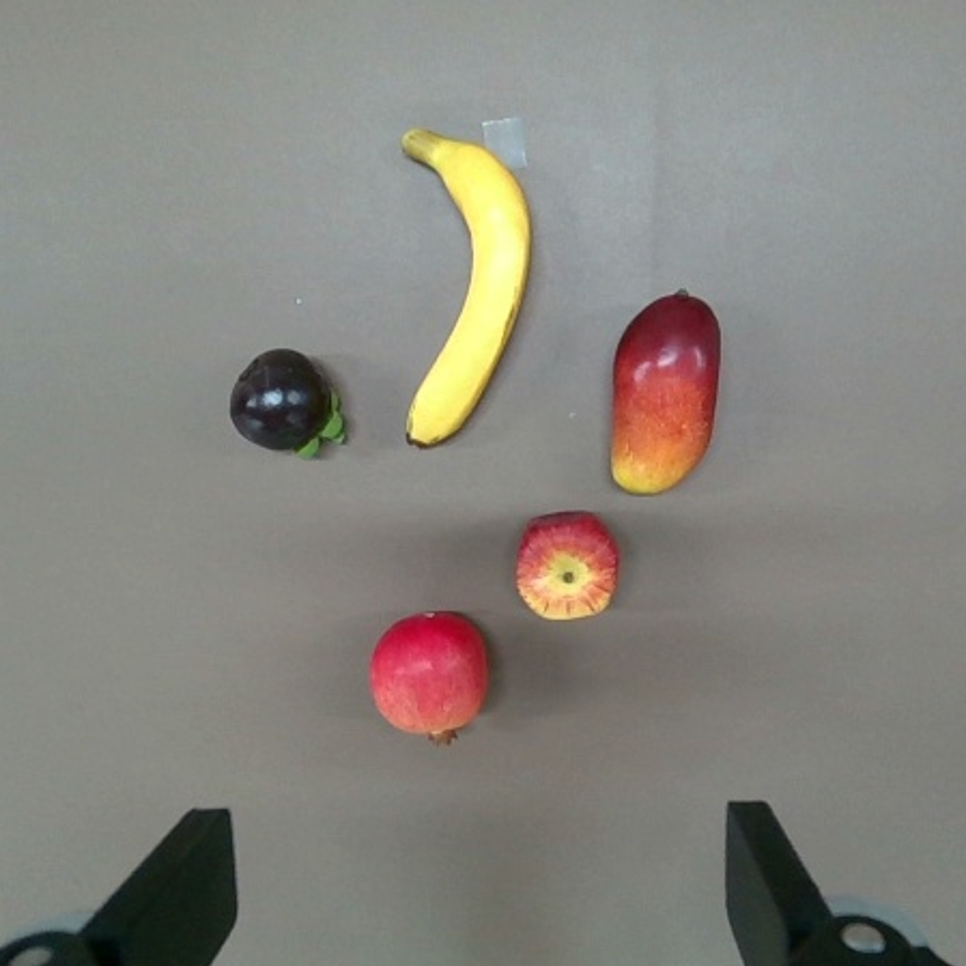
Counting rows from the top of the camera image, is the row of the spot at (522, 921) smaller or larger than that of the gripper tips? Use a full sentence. The row number is larger for the spot at (522, 921).
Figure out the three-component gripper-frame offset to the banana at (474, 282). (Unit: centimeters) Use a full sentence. The move that takes the tool tip to the banana at (474, 282), in its own frame, is 2.9 centimetres to the left, 16.7 centimetres up and 35.2 centimetres forward.
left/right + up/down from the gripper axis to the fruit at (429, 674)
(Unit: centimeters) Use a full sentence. To line the gripper up with the fruit at (429, 674) in its own frame, it should move 5.8 centimetres to the left and 7.1 centimetres down.
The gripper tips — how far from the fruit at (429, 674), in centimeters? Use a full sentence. The Euclidean distance from the gripper fingertips to the fruit at (429, 674) is 35.7 centimetres.
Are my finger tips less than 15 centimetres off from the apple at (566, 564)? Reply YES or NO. NO
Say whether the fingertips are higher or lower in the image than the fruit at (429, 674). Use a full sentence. In the image, the fingertips appear lower than the fruit at (429, 674).
